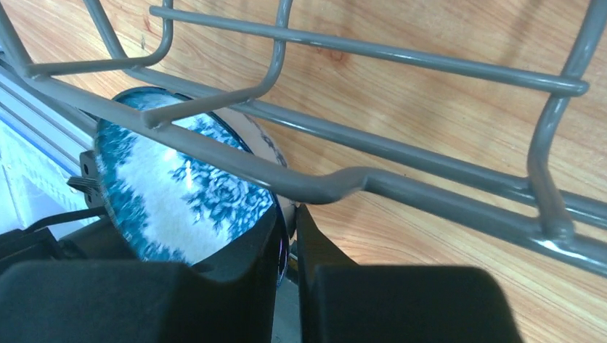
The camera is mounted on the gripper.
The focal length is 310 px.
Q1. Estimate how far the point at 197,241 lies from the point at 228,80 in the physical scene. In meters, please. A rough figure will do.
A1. 0.09 meters.

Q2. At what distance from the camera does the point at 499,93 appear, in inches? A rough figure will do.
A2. 5 inches.

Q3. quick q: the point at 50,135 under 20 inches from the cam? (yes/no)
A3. Yes.

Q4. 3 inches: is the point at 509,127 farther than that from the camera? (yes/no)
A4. Yes.

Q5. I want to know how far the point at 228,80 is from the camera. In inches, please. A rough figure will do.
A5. 7 inches.

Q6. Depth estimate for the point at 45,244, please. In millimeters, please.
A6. 193 millimeters.

